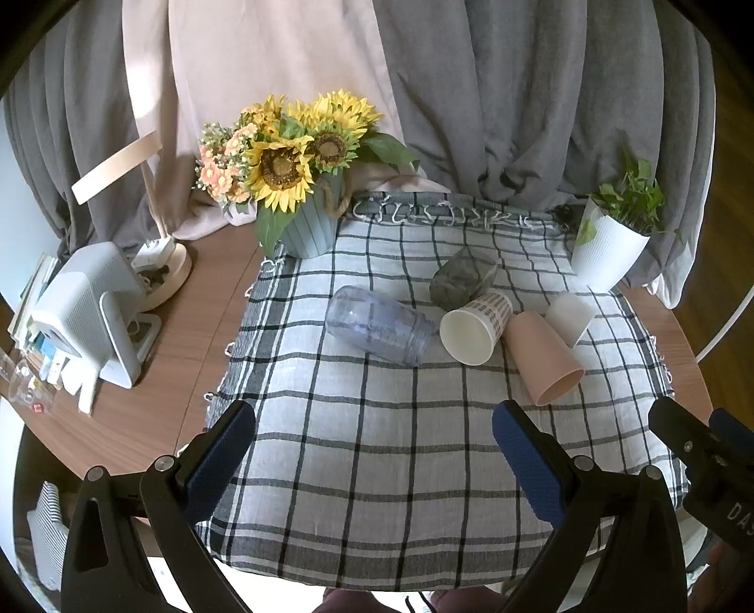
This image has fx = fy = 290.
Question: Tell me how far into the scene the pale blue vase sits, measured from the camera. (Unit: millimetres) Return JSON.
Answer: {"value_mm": 453}

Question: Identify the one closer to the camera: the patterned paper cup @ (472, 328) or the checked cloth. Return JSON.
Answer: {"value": "checked cloth"}

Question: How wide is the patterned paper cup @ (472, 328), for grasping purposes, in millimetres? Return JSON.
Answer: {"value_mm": 62}

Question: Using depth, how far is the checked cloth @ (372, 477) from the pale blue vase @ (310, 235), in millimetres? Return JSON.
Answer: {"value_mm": 368}

